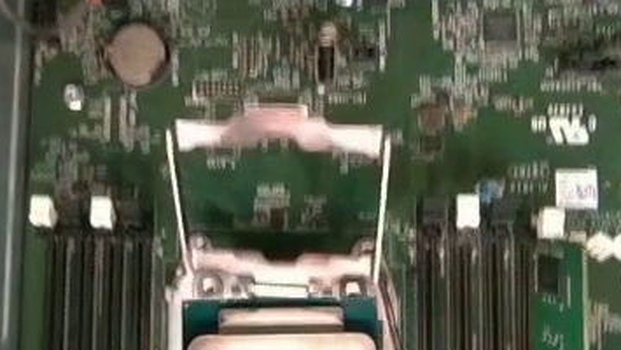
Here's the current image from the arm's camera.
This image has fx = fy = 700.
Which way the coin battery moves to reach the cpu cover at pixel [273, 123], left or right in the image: right.
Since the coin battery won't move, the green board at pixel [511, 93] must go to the left in the image to meet it.
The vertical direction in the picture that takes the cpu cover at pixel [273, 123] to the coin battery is up.
